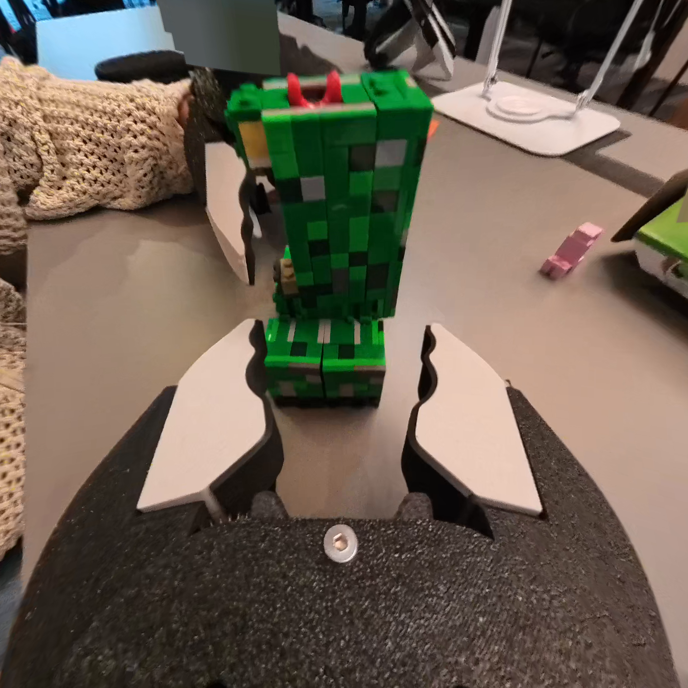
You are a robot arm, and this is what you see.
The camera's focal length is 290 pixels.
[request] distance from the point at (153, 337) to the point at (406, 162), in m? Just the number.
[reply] 0.214
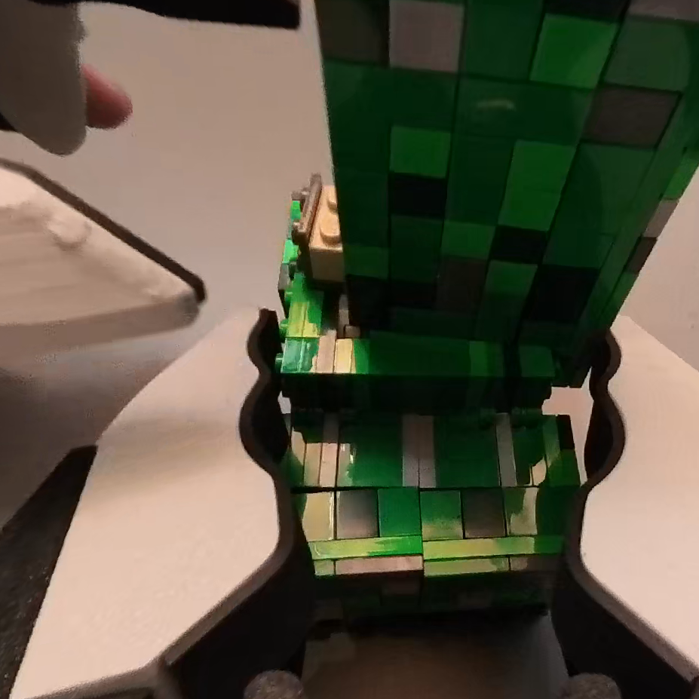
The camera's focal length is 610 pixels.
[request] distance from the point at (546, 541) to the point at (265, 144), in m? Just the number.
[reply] 0.194
